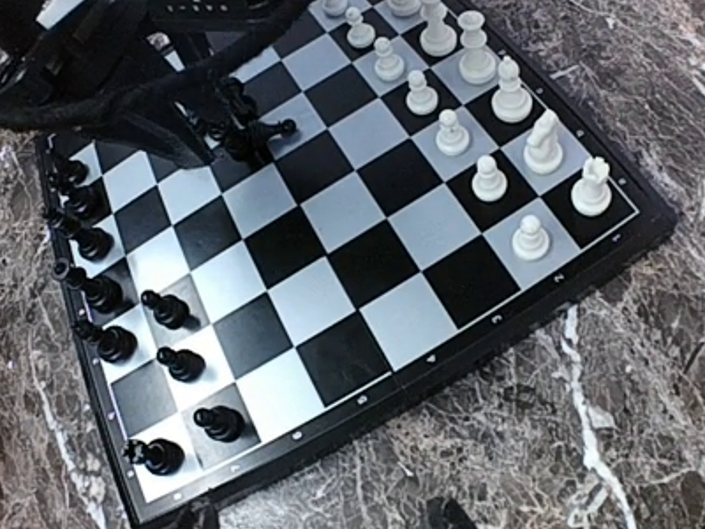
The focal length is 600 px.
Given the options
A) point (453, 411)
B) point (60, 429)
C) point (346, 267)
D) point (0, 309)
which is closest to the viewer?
point (453, 411)

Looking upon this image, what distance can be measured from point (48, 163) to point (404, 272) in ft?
0.82

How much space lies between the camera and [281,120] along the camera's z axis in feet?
1.01

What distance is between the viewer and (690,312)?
0.24 metres

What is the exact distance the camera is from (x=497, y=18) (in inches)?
12.89

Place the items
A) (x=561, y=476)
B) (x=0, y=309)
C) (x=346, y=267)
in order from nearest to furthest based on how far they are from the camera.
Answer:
(x=561, y=476) < (x=346, y=267) < (x=0, y=309)

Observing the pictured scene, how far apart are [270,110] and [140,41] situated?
115mm

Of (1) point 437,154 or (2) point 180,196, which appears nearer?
(1) point 437,154

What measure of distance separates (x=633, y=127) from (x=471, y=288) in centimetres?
12.3

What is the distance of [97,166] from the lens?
343 millimetres

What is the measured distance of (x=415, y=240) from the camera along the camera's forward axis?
0.885 ft

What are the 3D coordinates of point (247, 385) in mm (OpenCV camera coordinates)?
(-46, 54, 264)

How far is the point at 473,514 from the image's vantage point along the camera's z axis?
0.23 m

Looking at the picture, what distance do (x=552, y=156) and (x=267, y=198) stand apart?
14.0 cm

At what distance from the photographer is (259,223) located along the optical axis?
0.967 feet

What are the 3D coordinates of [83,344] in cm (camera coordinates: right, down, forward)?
(-14.1, 4.4, 29.6)

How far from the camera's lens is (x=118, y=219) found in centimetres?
32.2

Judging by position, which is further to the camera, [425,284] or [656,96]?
[656,96]

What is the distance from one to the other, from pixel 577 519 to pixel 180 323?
0.659ft

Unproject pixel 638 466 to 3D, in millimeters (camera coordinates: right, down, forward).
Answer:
(118, 84, 222)

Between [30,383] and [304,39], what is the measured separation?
260 mm

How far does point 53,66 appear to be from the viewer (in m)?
0.18

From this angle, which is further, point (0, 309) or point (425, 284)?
point (0, 309)
